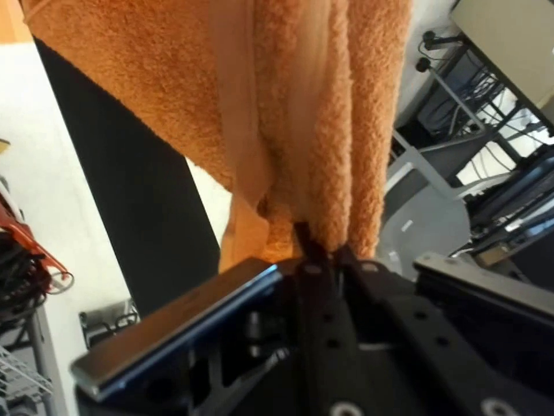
whether the spot at (497, 329) is farther from the viewer than the spot at (448, 209)
Options: Yes | No
Answer: No
whether the spot at (419, 92) is farther from the viewer than the spot at (125, 193)
Options: No | Yes
Answer: Yes
What's the distance from my viewpoint to the spot at (545, 60)?
Options: 0.4 meters | 1.6 meters | 0.8 meters
Answer: 1.6 meters
Measure the spot at (419, 92) to the spot at (497, 329), straight line.
Options: 3.1 meters | 1.4 meters | 2.1 meters | 0.9 meters
Answer: 2.1 meters
Give the depth of the spot at (450, 219) relative to the camera.
Options: 3.0 meters | 1.4 meters
Answer: 1.4 meters
Is the spot at (77, 187) more distant from the camera than 3 meters?
Options: No | Yes
Answer: No
